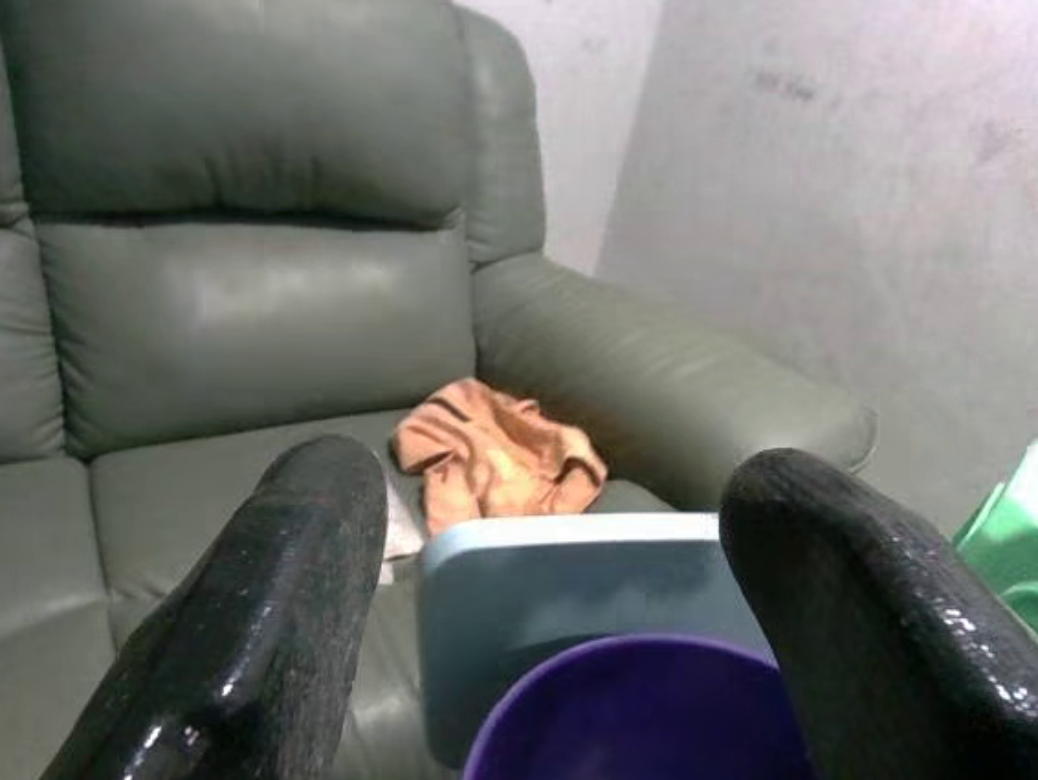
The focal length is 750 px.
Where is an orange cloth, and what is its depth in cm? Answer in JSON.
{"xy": [492, 457], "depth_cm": 86.2}
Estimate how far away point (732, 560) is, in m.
0.10
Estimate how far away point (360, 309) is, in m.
0.94
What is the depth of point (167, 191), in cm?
84.4
